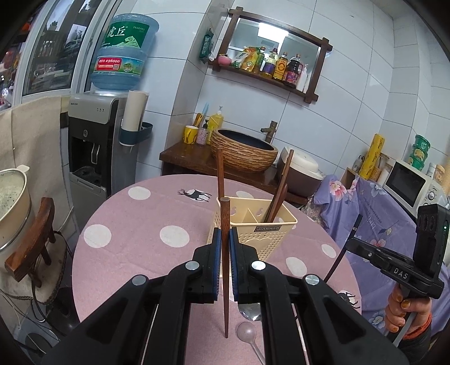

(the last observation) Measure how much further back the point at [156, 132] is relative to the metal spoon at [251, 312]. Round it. 0.56 m
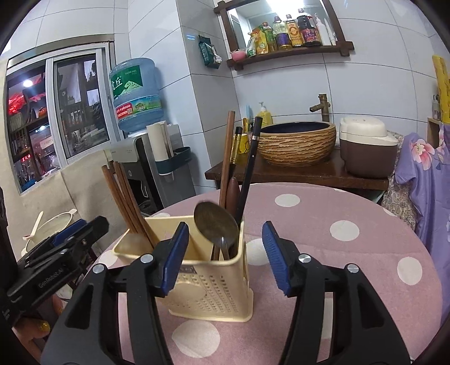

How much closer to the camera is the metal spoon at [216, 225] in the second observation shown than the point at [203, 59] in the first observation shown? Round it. 0.58 m
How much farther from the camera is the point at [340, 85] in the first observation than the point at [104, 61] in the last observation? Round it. 0.20 m
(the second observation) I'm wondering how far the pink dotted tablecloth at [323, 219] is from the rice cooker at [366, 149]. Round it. 0.27 m
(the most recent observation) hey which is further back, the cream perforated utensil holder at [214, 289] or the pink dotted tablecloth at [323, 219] The pink dotted tablecloth
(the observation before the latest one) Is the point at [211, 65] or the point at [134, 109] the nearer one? The point at [134, 109]
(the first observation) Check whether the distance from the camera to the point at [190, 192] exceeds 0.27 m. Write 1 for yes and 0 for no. 1
